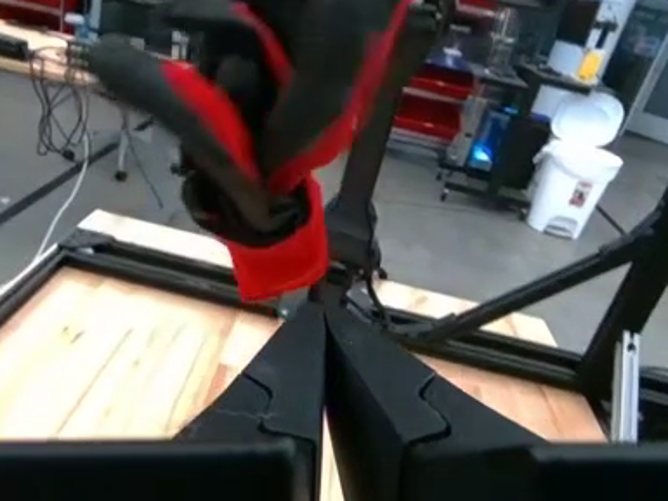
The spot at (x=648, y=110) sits 554 centimeters from the camera.
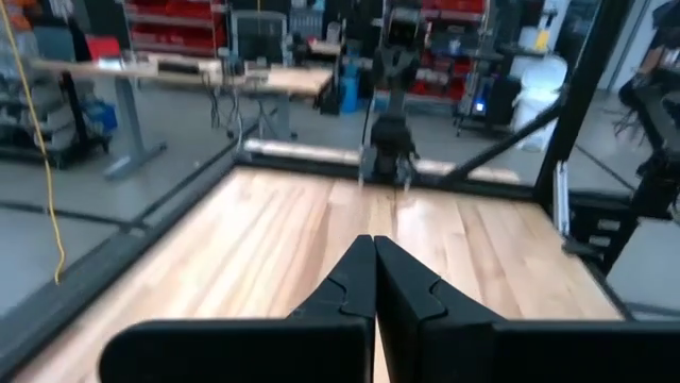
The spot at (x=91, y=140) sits 284 centimeters from the camera.
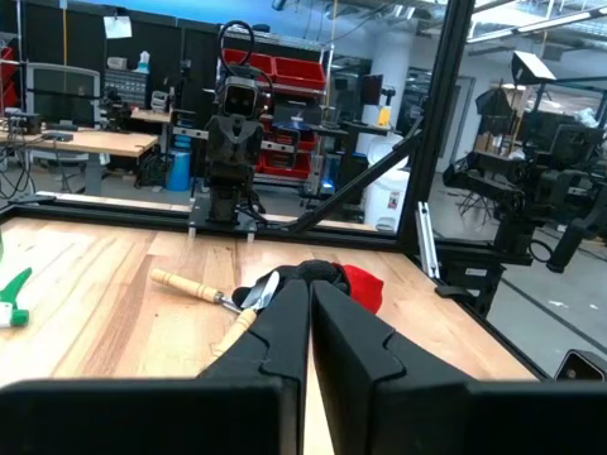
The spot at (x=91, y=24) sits 466 centimeters from the camera.
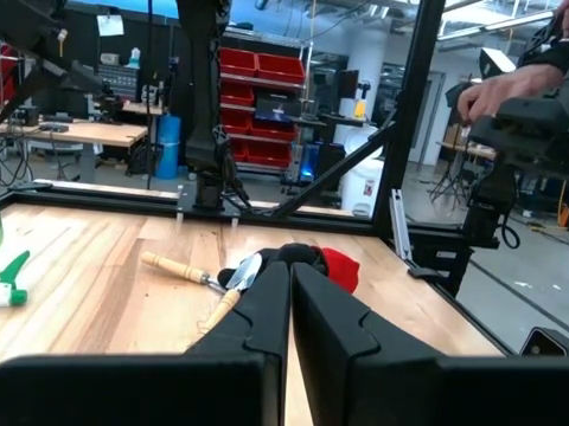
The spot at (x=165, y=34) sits 472 centimeters from the camera.
